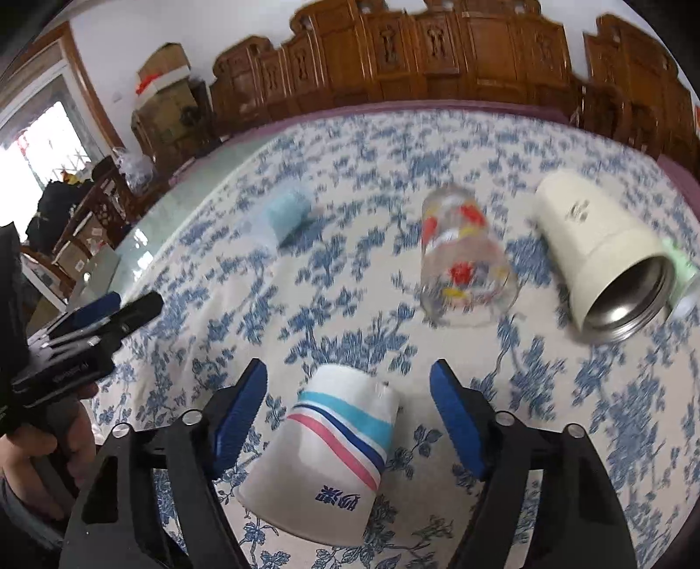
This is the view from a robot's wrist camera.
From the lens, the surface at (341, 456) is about 0.105 metres away.
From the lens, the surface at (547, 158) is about 0.290 metres away.
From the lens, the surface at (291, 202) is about 0.275 metres away.
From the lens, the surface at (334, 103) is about 1.117 metres away.
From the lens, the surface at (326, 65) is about 0.986 metres away.
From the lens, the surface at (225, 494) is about 0.143 metres away.
